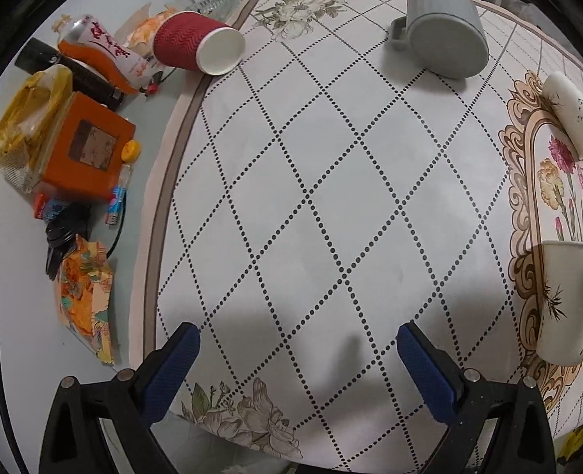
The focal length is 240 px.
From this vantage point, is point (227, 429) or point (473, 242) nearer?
point (473, 242)

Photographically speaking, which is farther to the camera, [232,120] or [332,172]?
[232,120]

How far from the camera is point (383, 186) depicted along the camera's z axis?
0.162 m

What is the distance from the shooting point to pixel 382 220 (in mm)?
158

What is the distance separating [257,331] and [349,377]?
7.7 cm

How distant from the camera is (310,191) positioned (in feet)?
0.575

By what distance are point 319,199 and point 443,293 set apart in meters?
0.112

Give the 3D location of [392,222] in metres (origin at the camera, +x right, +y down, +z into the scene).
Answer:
(0.070, -0.011, 0.156)

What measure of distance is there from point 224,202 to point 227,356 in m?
0.127

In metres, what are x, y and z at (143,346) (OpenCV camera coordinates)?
(-0.157, 0.112, 0.197)

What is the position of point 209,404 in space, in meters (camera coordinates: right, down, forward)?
(-0.076, 0.151, 0.170)

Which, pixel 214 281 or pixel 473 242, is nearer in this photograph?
pixel 473 242

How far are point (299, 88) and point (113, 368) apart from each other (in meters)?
0.391

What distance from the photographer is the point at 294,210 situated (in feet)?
0.578

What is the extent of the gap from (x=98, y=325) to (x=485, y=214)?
39.3cm

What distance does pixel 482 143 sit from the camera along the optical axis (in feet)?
0.468

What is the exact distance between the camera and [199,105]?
0.736ft

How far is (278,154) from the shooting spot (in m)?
0.187

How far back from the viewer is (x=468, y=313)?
130 mm

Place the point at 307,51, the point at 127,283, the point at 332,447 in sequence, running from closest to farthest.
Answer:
1. the point at 332,447
2. the point at 307,51
3. the point at 127,283

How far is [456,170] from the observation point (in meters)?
0.148

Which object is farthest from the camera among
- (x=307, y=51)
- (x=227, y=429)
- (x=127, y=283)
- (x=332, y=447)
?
(x=127, y=283)

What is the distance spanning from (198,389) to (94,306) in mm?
160
